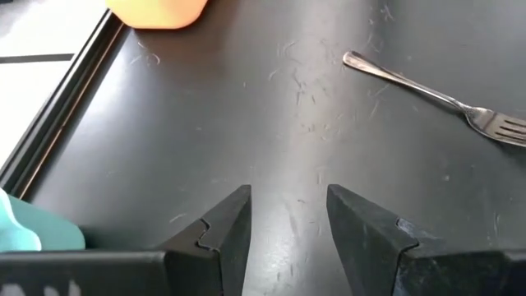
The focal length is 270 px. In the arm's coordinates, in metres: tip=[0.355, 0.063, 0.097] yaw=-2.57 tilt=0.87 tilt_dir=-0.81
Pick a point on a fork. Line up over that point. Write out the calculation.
Fork: pixel (503, 127)
Where the gripper would land: (309, 241)
Gap right in the image ~ 0.152 m
Gap up in the image ~ 0.076 m
Image right, in the arm's axes = (cos(yaw), sin(yaw)) = (cos(-2.57), sin(-2.57)) = (-0.841, -0.541)
Image up, in the arm's axes = (-sin(yaw), cos(yaw)) = (0.541, -0.841)
Move = gap right * image right + gap up * image up = 0.152 * (-0.841, -0.541) + 0.076 * (0.541, -0.841) = (-0.087, -0.146) m
New position = tip + move = (0.355, 0.063) + (-0.087, -0.146) = (0.268, -0.083) m
Length of the move = sqrt((-0.087)**2 + (-0.146)**2) = 0.170 m
Lined up to begin with (within 0.02 m)? 0.170 >= 0.02, so no
